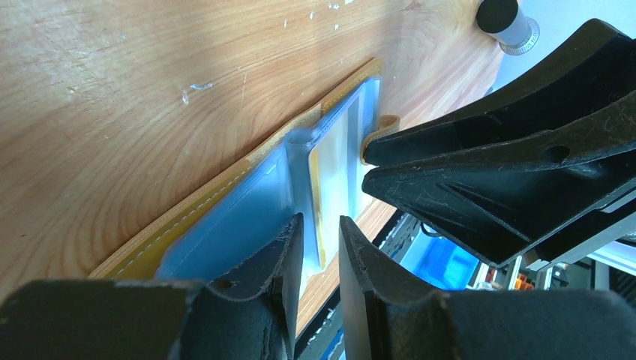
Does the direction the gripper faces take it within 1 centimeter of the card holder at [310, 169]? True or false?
false

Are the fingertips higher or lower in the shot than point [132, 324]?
In the shot, the fingertips appear higher than point [132, 324].

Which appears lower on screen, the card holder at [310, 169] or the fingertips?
In the camera image, the fingertips appear lower than the card holder at [310, 169].

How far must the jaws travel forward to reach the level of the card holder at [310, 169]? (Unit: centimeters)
The along-axis distance from the fingertips to the card holder at [310, 169] works out to 0.9 centimeters.

